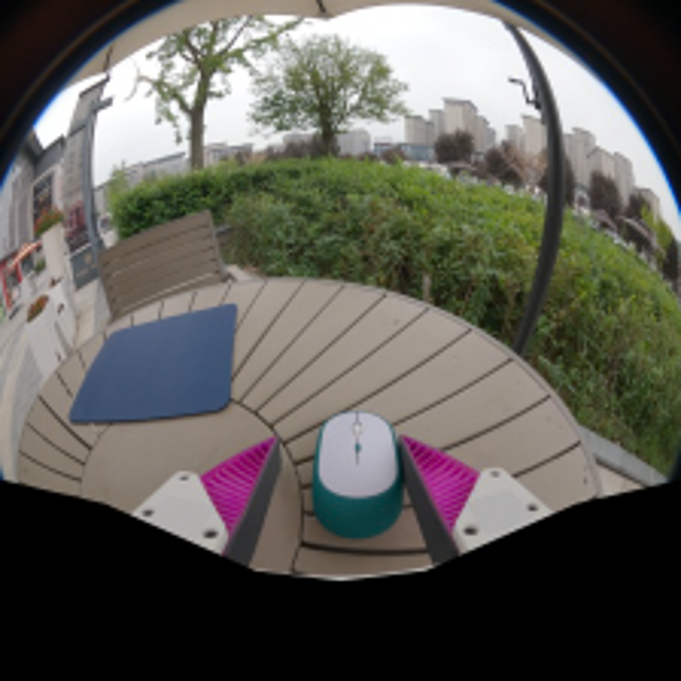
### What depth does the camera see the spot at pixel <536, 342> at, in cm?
106.2 centimetres

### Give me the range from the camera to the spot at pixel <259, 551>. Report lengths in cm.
12.7 centimetres

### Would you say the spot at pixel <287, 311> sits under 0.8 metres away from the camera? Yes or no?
Yes

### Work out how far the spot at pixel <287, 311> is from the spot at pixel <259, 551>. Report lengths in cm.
30.6 centimetres

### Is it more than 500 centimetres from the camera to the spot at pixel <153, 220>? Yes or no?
No

